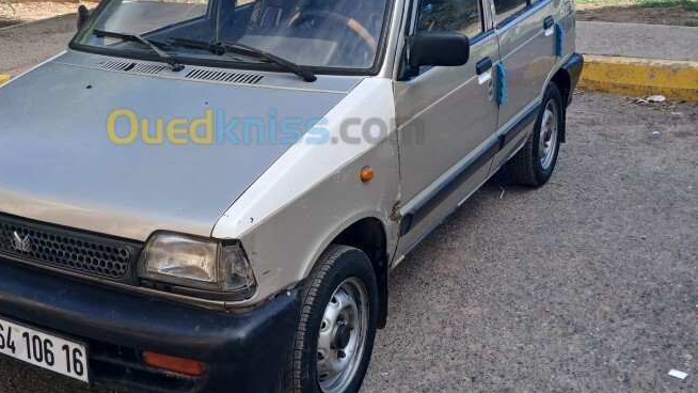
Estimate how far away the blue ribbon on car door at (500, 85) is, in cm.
432.0
